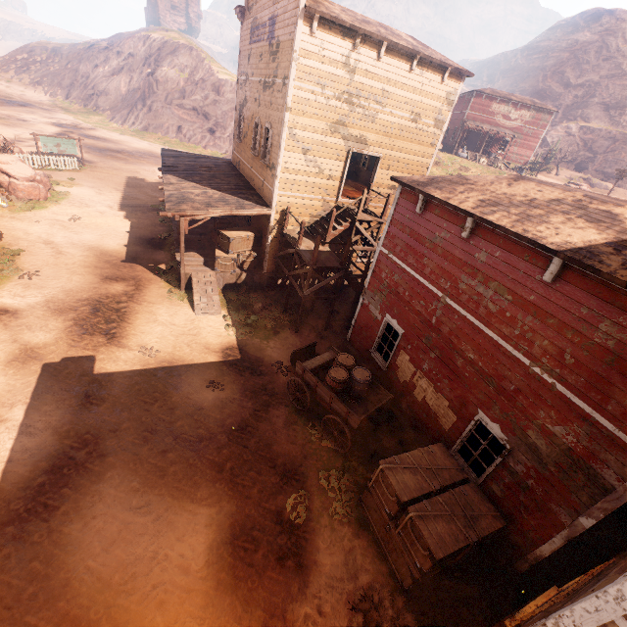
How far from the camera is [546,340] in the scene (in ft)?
19.7

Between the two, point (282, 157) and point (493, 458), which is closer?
point (493, 458)

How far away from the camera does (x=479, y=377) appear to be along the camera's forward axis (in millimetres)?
7309

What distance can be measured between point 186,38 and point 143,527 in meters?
83.3

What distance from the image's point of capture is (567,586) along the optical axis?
564 cm

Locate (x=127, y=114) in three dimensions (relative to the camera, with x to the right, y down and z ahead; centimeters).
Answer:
(-2892, -3106, 4884)

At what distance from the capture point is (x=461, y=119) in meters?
40.0

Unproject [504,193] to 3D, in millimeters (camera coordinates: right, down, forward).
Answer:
(4589, -2891, 7551)

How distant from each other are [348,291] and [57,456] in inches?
558

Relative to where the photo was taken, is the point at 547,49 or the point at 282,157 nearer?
the point at 282,157

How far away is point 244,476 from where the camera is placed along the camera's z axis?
825 centimetres

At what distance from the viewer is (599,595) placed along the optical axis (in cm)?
299

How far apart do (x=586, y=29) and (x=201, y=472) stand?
98606mm

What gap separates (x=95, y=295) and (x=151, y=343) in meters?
4.03

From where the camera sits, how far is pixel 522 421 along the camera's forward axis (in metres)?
6.46

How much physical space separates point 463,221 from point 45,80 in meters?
80.9

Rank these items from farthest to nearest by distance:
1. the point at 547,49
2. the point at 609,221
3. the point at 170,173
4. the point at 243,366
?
the point at 547,49 > the point at 170,173 > the point at 243,366 > the point at 609,221

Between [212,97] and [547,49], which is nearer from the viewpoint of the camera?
[212,97]

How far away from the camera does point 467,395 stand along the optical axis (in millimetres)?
7621

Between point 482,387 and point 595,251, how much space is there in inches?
137

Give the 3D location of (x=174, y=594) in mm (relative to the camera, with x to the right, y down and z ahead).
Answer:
(-2693, 5452, 6090)

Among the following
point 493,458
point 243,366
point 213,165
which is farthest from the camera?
point 213,165

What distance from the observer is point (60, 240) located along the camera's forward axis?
16266mm
